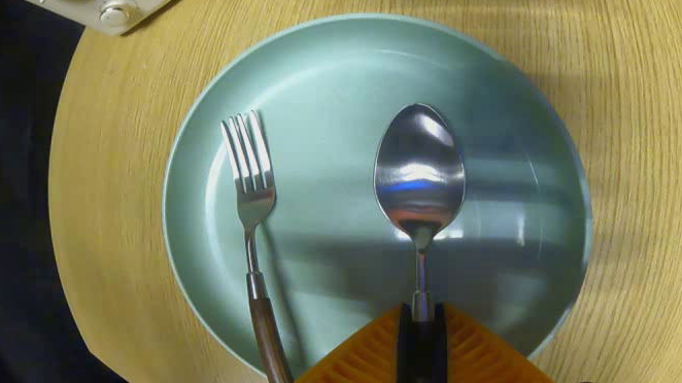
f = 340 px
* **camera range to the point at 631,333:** 12.1 cm
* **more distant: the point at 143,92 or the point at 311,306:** the point at 143,92
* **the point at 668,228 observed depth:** 11.4 cm
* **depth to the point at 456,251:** 14.8 cm
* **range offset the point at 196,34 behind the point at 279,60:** 5.9 cm
